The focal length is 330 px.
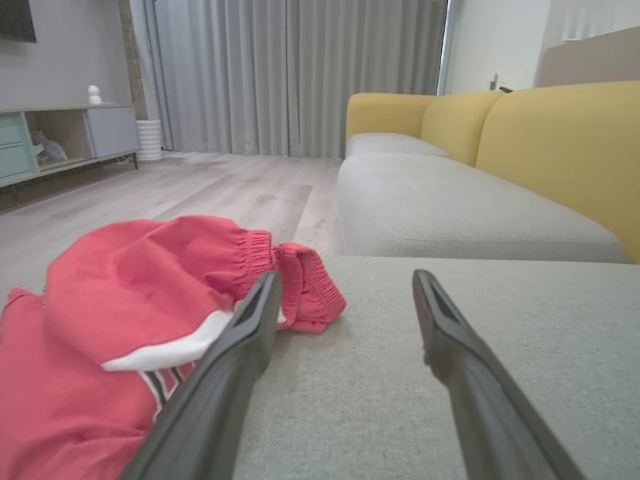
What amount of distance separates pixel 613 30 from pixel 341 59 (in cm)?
245.5

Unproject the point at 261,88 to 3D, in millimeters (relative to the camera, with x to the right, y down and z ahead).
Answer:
(-611, -1604, 3554)

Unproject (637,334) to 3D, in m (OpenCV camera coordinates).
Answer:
(0.297, 0.088, 0.270)

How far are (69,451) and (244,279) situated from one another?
12.6 cm

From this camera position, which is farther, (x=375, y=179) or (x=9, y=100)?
(x=9, y=100)

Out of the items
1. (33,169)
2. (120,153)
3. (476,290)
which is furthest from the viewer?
(120,153)

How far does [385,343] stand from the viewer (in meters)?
0.267

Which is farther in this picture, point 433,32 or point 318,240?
point 433,32

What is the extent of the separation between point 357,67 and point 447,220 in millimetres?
3270

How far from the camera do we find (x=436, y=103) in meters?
2.370

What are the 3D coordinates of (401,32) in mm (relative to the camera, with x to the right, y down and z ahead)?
(817, -2095, 3276)

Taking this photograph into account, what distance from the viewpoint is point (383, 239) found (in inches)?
26.33

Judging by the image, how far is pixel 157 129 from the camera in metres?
3.074

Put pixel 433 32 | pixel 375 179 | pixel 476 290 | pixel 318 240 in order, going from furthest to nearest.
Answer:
pixel 433 32 > pixel 318 240 > pixel 375 179 > pixel 476 290

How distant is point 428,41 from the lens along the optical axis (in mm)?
3282

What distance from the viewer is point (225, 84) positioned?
3.564 meters

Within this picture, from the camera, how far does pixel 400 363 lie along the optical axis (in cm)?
24.5

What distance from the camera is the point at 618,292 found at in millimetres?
343

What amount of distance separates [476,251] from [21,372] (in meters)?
0.648

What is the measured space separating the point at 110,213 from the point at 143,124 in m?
1.522

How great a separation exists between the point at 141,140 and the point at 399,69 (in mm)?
2592

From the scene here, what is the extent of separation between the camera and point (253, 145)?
12.336ft
